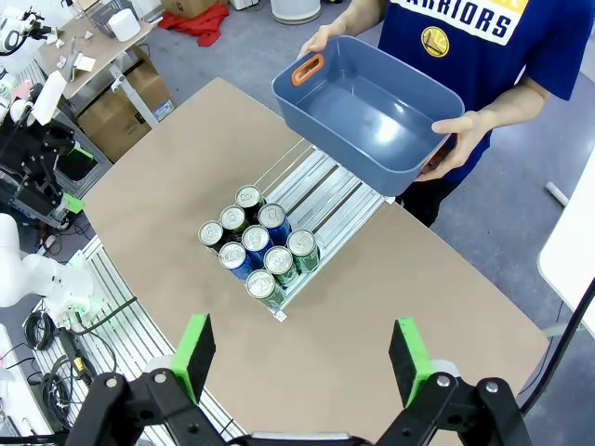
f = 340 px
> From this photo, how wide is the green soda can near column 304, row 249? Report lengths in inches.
1.7
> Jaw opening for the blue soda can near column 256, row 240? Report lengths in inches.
1.9
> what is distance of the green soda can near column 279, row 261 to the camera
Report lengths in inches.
23.4
